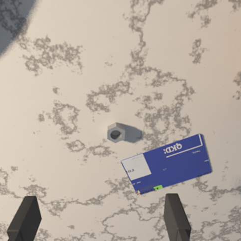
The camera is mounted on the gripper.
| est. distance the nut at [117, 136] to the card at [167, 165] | 7 centimeters. |
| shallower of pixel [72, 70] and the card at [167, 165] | Pixel [72, 70]. |
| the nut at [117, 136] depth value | 20 centimeters. |
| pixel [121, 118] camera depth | 19 centimeters. |
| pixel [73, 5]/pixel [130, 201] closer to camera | Pixel [73, 5]. |
